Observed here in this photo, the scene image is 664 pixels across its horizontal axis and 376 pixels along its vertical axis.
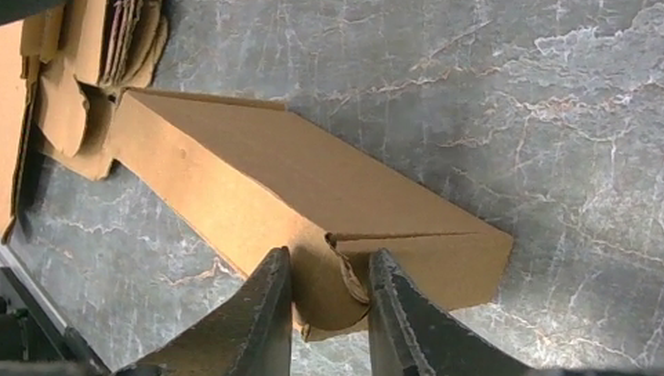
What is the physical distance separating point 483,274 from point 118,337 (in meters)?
0.280

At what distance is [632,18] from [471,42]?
0.056 meters

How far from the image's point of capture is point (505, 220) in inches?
7.88

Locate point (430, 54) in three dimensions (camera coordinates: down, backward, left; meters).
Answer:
(-0.051, -0.228, -0.037)

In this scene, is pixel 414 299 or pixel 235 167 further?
pixel 235 167

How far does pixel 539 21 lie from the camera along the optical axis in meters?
0.197

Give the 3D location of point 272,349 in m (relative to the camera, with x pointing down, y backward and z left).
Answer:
(0.026, -0.096, 0.010)

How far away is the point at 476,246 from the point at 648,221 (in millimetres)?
49

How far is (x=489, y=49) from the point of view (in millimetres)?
210

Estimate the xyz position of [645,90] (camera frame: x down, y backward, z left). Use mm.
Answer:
(-28, -172, -91)

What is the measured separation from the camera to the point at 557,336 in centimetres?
18.5

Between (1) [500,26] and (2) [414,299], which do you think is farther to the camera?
(1) [500,26]

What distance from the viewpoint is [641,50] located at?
0.174m

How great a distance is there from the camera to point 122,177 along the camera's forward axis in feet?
1.309

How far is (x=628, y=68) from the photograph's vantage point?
0.176 metres

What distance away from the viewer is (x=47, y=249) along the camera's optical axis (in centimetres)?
48.5

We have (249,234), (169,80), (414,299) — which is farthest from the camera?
(169,80)

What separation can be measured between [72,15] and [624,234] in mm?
372

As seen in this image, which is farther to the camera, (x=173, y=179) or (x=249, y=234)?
(x=173, y=179)

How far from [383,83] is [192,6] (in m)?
0.164

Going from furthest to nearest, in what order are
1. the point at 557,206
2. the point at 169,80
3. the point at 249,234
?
the point at 169,80 > the point at 557,206 > the point at 249,234

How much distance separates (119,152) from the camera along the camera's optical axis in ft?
0.738
